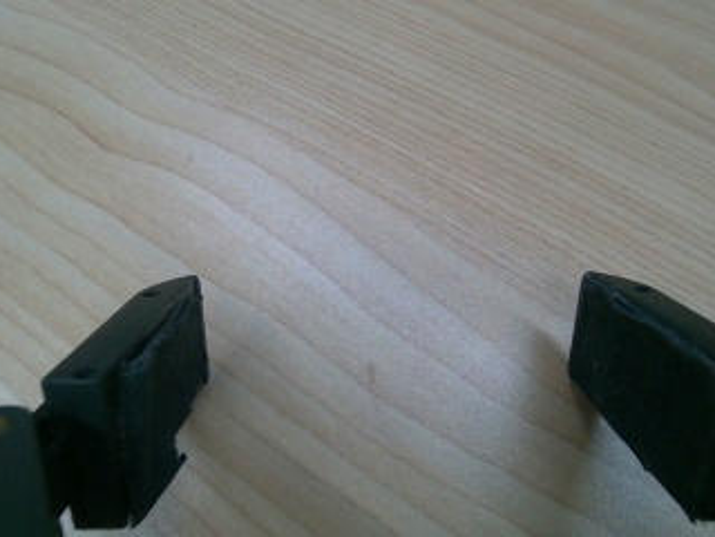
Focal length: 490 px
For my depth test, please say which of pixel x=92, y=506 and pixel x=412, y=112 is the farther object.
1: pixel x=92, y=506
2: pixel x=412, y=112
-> 2
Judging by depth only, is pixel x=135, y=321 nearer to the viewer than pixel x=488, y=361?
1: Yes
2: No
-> 1
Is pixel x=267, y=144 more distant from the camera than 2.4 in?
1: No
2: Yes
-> 2
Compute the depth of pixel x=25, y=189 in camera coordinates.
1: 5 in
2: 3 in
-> 1
